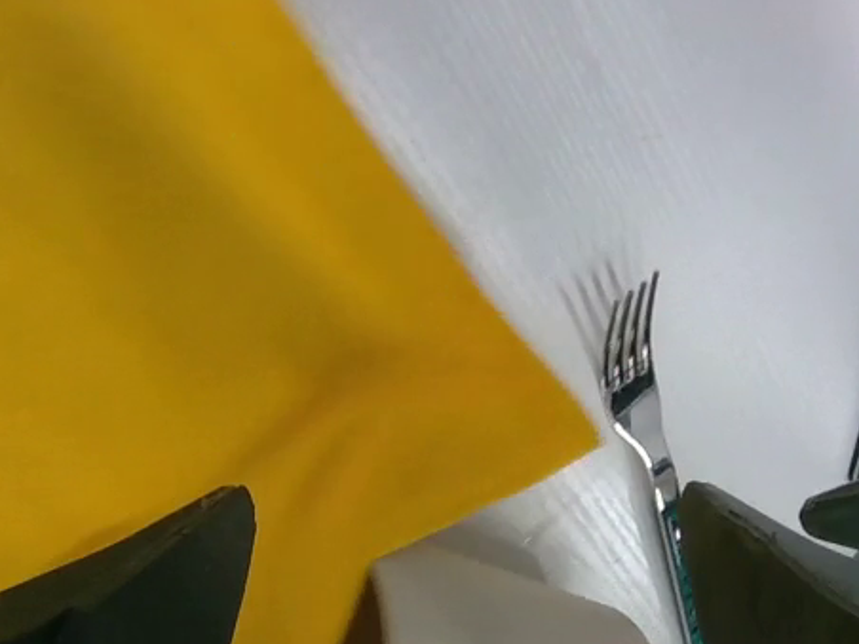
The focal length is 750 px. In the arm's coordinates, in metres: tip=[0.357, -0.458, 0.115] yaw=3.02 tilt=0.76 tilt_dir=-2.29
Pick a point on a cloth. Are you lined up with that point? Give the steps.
Cloth: at (141, 278)
Going straight down, the gripper lands at: (337, 409)
Error right in the picture ~ -0.049 m
Error up in the picture ~ 0.041 m
Picture right, in the arm's axes = (cos(yaw), sin(yaw)) = (cos(3.02), sin(3.02)) = (-0.993, 0.121)
Picture up, in the arm's axes = (-sin(yaw), cos(yaw)) = (-0.121, -0.993)
Move = error right * picture right + error up * picture up = -0.049 * (-0.993, 0.121) + 0.041 * (-0.121, -0.993) = (0.044, -0.047) m
Target = tip + move = (0.357, -0.458) + (0.044, -0.047) = (0.401, -0.505) m
Length of the move = sqrt(0.044**2 + (-0.047)**2) = 0.064 m
Lined up (within 0.02 m)? 0.064 >= 0.02, so no
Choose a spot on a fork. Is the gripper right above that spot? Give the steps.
Fork: at (628, 367)
Going straight down, the gripper lands at: (337, 409)
Error right in the picture ~ 0.111 m
Error up in the picture ~ 0.000 m
Picture right, in the arm's axes = (cos(yaw), sin(yaw)) = (cos(3.02), sin(3.02)) = (-0.993, 0.121)
Picture up, in the arm's axes = (-sin(yaw), cos(yaw)) = (-0.121, -0.993)
Move = error right * picture right + error up * picture up = 0.111 * (-0.993, 0.121) + 0.000 * (-0.121, -0.993) = (-0.110, 0.013) m
Target = tip + move = (0.357, -0.458) + (-0.110, 0.013) = (0.247, -0.445) m
Length of the move = sqrt((-0.110)**2 + 0.013**2) = 0.111 m
Lined up (within 0.02 m)? 0.111 >= 0.02, so no
